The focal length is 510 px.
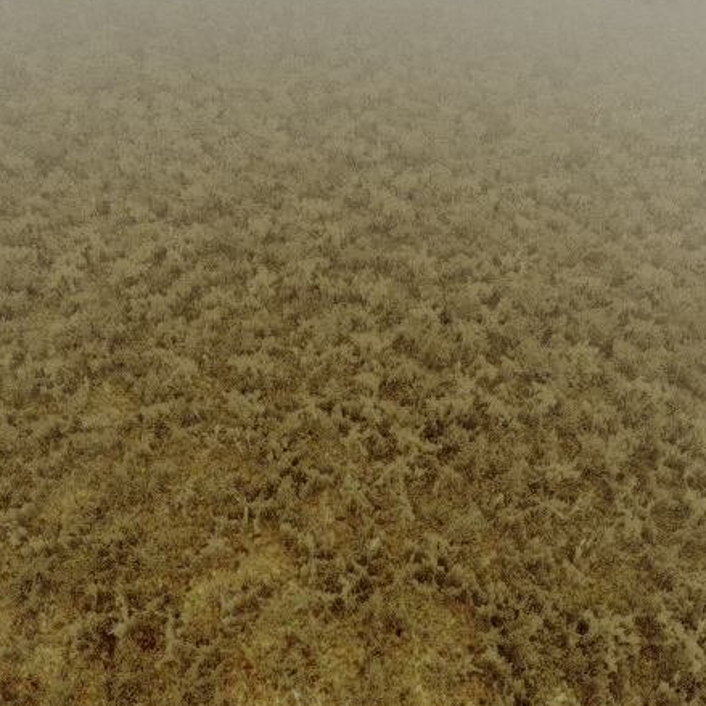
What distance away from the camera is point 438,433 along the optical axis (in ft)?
24.5

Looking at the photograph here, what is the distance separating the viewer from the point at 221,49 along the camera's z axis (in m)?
17.9

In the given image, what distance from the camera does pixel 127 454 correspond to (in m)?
6.59

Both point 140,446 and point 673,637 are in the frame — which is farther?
point 140,446

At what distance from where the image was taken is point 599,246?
35.5 feet

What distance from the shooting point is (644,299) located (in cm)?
940

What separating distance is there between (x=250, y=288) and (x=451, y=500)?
4.62 m

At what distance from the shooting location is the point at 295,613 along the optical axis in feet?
18.6

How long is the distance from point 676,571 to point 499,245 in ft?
21.1

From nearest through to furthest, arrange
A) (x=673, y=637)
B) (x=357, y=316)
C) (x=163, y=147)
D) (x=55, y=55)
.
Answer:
1. (x=673, y=637)
2. (x=357, y=316)
3. (x=163, y=147)
4. (x=55, y=55)

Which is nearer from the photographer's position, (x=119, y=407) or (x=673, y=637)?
(x=673, y=637)

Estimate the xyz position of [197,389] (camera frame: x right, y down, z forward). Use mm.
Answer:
(-2305, 515, 7631)

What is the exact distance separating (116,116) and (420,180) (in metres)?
8.54

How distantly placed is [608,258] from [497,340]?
345cm

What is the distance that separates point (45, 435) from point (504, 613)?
589cm

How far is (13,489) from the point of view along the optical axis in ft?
20.5

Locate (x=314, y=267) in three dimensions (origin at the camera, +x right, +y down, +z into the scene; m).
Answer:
(-0.69, -1.54, 9.01)

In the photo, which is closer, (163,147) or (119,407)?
(119,407)

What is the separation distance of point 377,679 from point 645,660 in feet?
9.61

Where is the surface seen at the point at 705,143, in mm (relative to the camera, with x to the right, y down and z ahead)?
(10482, -6269, 15002)

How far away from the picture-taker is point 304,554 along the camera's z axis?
6122 mm

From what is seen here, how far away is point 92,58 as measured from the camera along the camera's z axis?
1599 centimetres

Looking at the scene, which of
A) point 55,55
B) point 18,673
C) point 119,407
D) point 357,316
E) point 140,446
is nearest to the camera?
point 18,673
